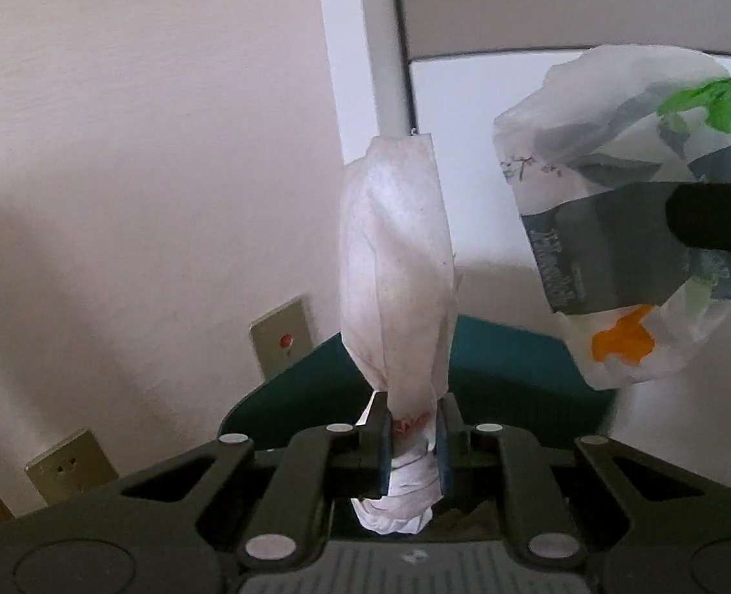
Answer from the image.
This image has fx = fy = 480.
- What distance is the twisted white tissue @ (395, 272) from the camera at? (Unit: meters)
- About 0.115 m.
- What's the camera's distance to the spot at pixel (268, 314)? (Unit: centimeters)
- Around 56.7 cm.
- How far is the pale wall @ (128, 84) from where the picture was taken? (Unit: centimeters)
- About 39.3 cm from the camera.
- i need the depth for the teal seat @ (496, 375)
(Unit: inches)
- Around 14.0 in.
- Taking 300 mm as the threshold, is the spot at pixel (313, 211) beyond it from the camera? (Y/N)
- Y
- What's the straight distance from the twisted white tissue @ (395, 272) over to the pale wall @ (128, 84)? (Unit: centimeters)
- Straight line: 41.4 cm.
